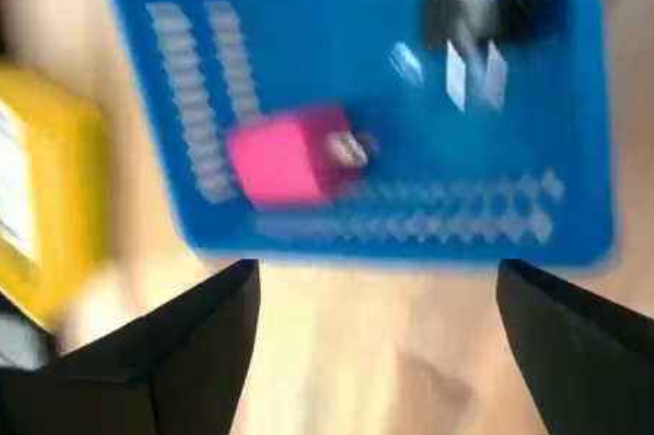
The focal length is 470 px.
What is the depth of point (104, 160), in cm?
29.7
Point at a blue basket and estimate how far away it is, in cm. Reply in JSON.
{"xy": [271, 18], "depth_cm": 20.0}
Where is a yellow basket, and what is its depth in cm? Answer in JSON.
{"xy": [38, 175], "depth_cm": 25.5}
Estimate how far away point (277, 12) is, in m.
0.198
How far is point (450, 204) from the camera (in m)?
0.160
